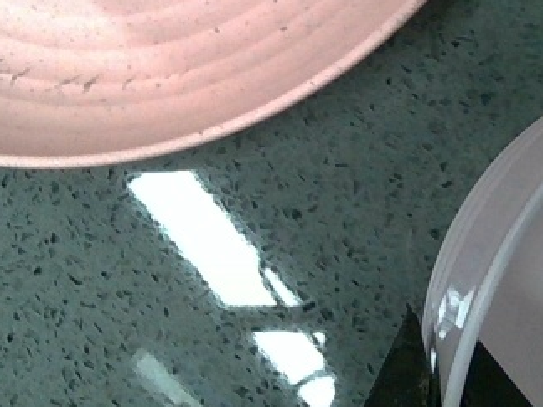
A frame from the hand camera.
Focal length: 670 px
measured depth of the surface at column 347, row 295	17.0 cm.
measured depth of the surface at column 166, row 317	17.8 cm.
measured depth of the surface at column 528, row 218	7.6 cm.
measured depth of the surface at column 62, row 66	17.7 cm.
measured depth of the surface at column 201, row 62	17.1 cm.
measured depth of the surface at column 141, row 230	18.0 cm.
